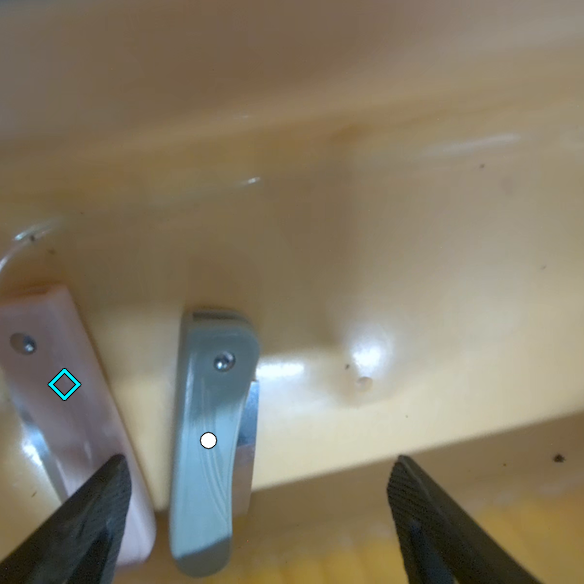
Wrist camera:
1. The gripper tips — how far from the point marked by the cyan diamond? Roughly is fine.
6cm.
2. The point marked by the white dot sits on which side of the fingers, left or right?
Left, that's it.
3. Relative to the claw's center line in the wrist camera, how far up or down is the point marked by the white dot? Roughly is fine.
About 1cm up.
